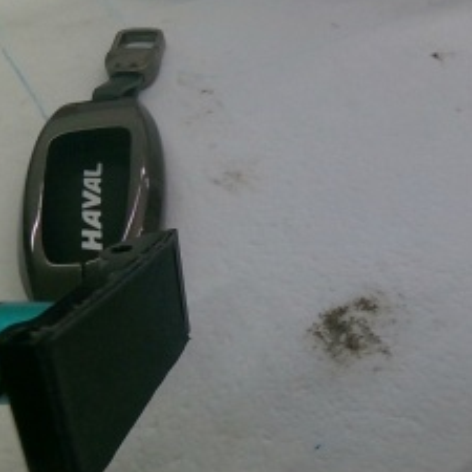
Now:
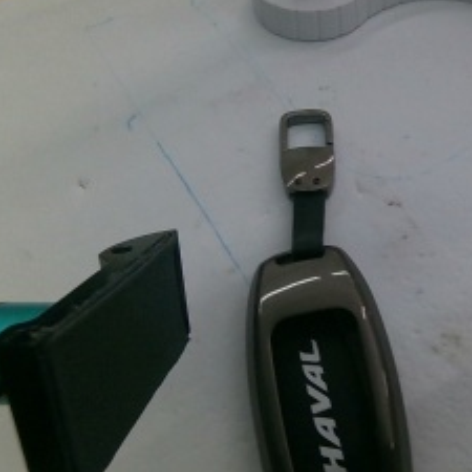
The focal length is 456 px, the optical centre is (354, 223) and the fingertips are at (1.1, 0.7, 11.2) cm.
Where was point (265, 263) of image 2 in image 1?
[65, 105]
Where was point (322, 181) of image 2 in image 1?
[138, 65]
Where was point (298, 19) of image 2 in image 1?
out of view
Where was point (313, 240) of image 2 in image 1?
[114, 93]
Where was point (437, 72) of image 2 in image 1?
[268, 15]
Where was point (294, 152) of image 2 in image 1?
[121, 50]
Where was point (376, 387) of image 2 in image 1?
[133, 177]
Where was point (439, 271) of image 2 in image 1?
[234, 133]
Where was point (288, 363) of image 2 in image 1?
[71, 177]
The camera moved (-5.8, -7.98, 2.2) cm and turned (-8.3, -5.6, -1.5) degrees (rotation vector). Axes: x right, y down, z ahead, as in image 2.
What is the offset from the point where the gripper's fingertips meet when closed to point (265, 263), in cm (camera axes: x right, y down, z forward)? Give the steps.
In image 1: (65, 105)
Lens distortion: small
Without the rotation = (65, 105) rotated by (8.3, 5.6, 1.5) degrees = (116, 33)
Parallax in y = 33 - 263 = -230 px
Pixels from centre = 33 - 223 = -190 px
Depth = (focal length * move down - pixels from centre * move ahead) / parallax = (456 * (-7.98) - (-190) * 2.2) / (-230) = (-3638.88 - (-418)) / (-230) = -3220.88 / (-230) = 14.0 cm
Right of the camera = (x - centre x) * depth / focal length = (265 - 354) * 14.0 / 456 = -2.7 cm
Down from the camera = (y - centre y) * depth / focal length = (263 - 223) * 14.0 / 456 = 1.2 cm
From the fingertips = (right, down, depth) - fingertips = (-2.7, 1.2, 14.0) - (1.1, 0.7, 11.2) = (-3.8, 0.5, 2.8) cm
Would the fingertips close on that exact spot? no
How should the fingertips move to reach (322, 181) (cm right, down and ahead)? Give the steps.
In image 1: (138, 65)
Lens distortion: small
Without the rotation = (138, 65) rotated by (8.3, 5.6, 1.5) degrees = (184, -10)
Parallax in y = -10 - 181 = -191 px
Pixels from centre = -10 - 223 = -233 px
Depth = (focal length * move down - pixels from centre * move ahead) / parallax = (456 * (-7.98) - (-233) * 2.2) / (-191) = (-3638.88 - (-512.6)) / (-191) = -3126.28 / (-191) = 16.4 cm
Right of the camera = (x - centre x) * depth / focal length = (322 - 354) * 16.4 / 456 = -1.2 cm
Down from the camera = (y - centre y) * depth / focal length = (181 - 223) * 16.4 / 456 = -1.5 cm
From the fingertips = (right, down, depth) - fingertips = (-1.2, -1.5, 16.4) - (1.1, 0.7, 11.2) = (-2.3, -2.2, 5.2) cm
Would the fingertips close on that exact spot? no
